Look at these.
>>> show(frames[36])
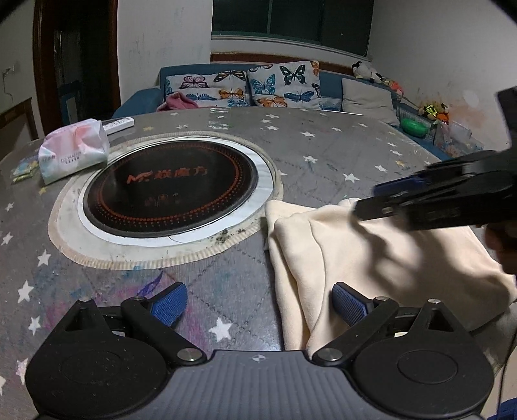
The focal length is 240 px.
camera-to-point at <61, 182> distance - 26.6 cm
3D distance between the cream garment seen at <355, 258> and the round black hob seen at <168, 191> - 21.5 cm
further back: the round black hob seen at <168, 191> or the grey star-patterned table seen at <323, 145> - the grey star-patterned table
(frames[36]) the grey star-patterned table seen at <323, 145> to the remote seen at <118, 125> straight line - 41.6 cm
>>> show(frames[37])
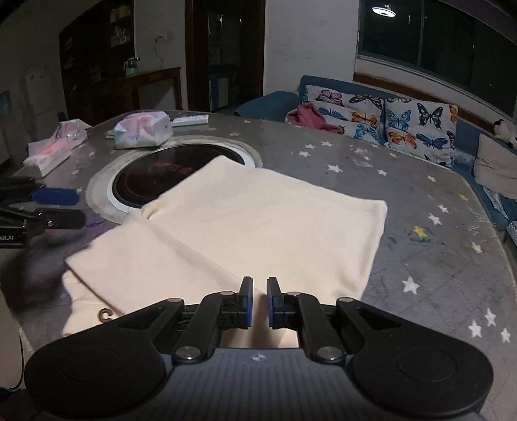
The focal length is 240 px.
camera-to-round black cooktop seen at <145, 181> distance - 36.4 cm
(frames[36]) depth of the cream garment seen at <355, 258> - 17.9 cm
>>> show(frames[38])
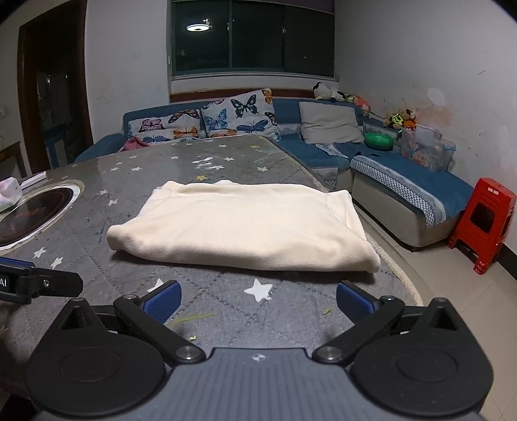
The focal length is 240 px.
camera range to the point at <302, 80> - 241.7 cm
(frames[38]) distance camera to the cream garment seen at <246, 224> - 24.3 cm
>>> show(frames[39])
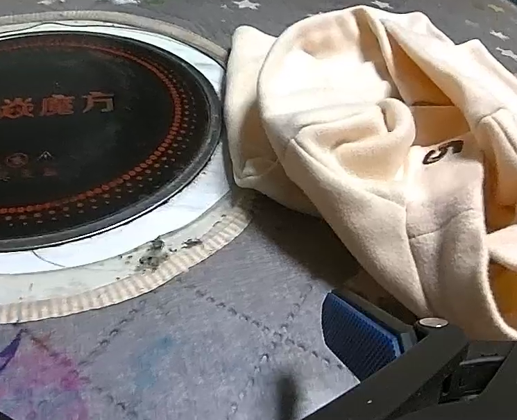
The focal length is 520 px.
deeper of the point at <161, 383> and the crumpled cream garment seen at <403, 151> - the crumpled cream garment seen at <403, 151>
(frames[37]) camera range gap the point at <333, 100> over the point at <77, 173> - 113.2 cm
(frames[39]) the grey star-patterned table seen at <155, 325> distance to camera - 18.2 cm
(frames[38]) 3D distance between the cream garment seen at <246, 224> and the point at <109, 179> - 37.2 cm
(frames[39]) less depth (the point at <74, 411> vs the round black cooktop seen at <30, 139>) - the point at <74, 411>
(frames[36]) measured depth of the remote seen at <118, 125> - 40.6 cm
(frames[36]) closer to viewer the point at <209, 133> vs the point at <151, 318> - the point at <151, 318>
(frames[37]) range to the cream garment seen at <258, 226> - 26.7 cm
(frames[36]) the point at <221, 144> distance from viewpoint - 37.1 cm
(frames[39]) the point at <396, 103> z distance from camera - 23.7 cm
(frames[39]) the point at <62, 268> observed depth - 19.6 cm
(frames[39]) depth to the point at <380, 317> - 12.0 cm
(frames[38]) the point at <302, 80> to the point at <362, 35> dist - 95.2 cm
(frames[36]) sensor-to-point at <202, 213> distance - 24.0 cm
